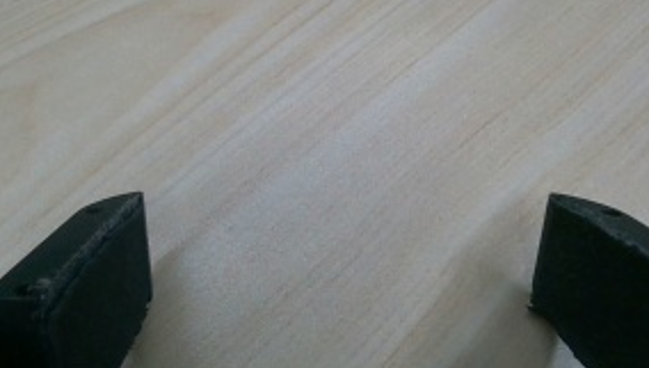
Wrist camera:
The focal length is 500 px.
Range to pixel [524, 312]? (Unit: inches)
Estimated at 4.3in.

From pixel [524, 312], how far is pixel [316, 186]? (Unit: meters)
Approximately 0.054m.

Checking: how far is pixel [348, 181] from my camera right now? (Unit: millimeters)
I'd say 122mm.

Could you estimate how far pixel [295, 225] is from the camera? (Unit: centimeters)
Roughly 11.6cm.

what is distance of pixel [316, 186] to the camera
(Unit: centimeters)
Roughly 12.1cm from the viewpoint.

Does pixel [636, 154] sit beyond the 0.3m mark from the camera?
No.

